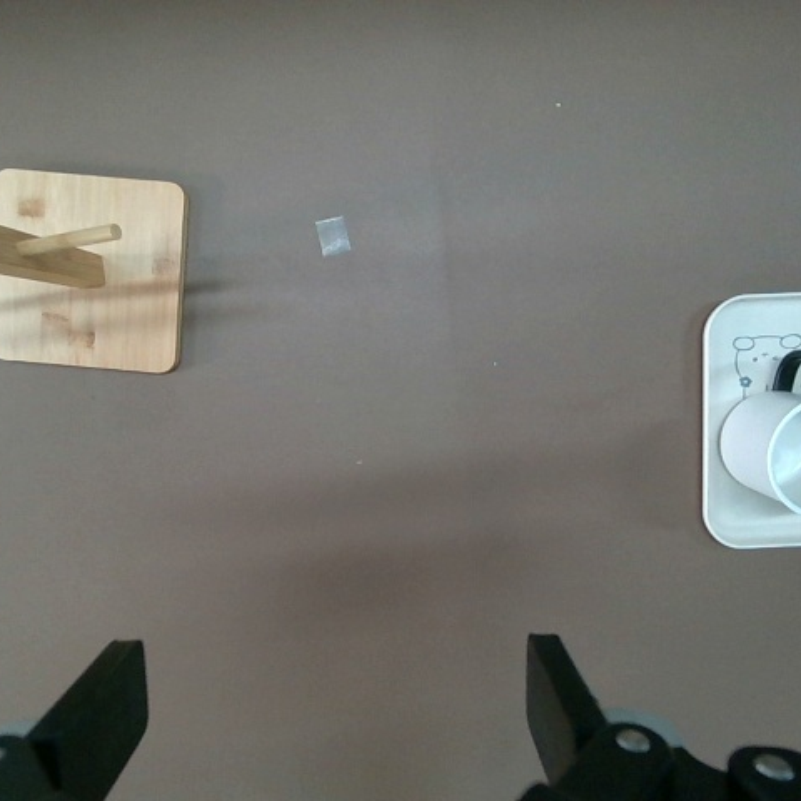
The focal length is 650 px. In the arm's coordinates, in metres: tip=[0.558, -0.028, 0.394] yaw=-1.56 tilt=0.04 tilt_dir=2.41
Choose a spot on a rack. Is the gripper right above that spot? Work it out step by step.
Rack: pixel (42, 259)
Going straight down, the gripper lands at: (380, 426)
Gap right in the picture: about -0.232 m
Gap up in the picture: about 0.136 m
Picture right, in the arm's axes = (cos(yaw), sin(yaw)) = (cos(-1.56), sin(-1.56)) = (0.011, -1.000)
Picture up, in the arm's axes = (-sin(yaw), cos(yaw)) = (1.000, 0.011)
Move = gap right * picture right + gap up * picture up = -0.232 * (0.011, -1.000) + 0.136 * (1.000, 0.011) = (0.133, 0.233) m
Goal = tip + move = (0.558, -0.028) + (0.133, 0.233) = (0.691, 0.205) m
Distance to move = sqrt(0.133^2 + 0.233^2) = 0.268 m
Lined up (within 0.02 m)? 0.268 >= 0.02, so no
